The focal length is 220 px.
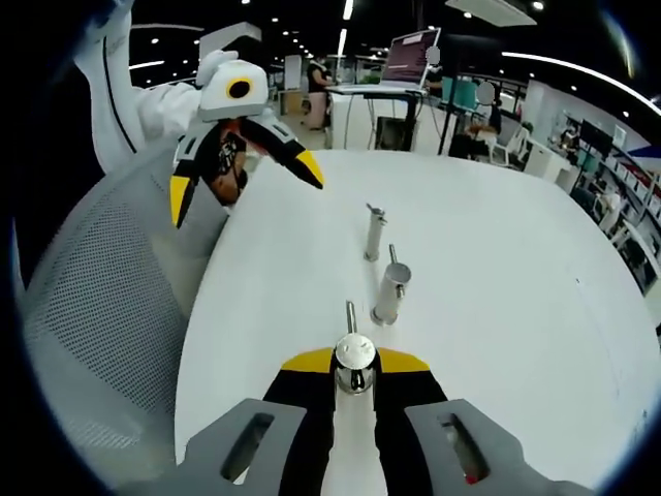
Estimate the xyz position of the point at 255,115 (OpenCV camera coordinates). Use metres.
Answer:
(-0.105, -0.162, 0.206)

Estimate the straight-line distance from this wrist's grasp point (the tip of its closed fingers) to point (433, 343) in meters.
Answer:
0.095

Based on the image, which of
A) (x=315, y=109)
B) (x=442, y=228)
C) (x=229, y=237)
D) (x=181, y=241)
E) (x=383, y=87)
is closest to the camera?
(x=181, y=241)

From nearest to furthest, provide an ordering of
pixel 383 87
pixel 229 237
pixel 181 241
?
pixel 181 241 → pixel 229 237 → pixel 383 87

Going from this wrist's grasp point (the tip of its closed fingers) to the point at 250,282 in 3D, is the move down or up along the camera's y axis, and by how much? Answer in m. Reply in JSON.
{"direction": "up", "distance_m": 0.030}

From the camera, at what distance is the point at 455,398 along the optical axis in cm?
13.8

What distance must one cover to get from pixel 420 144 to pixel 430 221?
1917 mm

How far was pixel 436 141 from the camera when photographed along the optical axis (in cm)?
174.0

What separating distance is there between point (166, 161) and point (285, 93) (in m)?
5.149

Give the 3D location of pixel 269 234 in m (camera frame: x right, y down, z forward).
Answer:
(-0.100, -0.025, 0.279)

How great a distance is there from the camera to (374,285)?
0.737 feet

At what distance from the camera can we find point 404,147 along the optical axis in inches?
31.85

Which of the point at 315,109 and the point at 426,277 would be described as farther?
the point at 315,109

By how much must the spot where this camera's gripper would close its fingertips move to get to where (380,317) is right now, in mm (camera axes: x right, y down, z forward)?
(28, -4, 63)

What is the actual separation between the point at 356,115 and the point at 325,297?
6.659 feet

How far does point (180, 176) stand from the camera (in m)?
0.153

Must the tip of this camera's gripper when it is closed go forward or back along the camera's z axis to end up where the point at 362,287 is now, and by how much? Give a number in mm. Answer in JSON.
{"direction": "forward", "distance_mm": 97}

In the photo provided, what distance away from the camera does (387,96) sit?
1.894ft

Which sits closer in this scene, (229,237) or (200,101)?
(200,101)

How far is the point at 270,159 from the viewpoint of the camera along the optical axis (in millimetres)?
476

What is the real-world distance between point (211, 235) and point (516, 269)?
1.461 ft

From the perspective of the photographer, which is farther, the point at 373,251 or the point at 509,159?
the point at 509,159

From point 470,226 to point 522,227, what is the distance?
14.2 cm

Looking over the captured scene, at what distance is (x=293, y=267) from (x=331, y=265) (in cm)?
4.2

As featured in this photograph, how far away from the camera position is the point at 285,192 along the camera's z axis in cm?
35.8

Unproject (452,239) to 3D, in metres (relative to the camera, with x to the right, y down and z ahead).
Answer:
(0.153, -0.020, 0.284)

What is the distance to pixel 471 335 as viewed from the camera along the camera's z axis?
18.1cm
